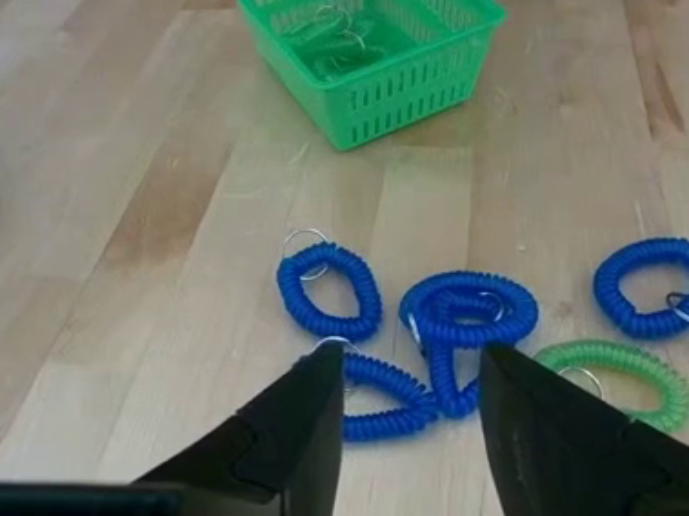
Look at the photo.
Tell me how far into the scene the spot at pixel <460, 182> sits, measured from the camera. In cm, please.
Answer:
I'd say 31.2 cm.
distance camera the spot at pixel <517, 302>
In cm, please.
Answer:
Its depth is about 24.8 cm.
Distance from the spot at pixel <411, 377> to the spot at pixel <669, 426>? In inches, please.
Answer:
Around 3.8 in.
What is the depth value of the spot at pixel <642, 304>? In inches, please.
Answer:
10.0 in or so.
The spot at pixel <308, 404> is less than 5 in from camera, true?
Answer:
Yep.
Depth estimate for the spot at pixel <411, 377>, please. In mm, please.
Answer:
Depth: 236 mm.
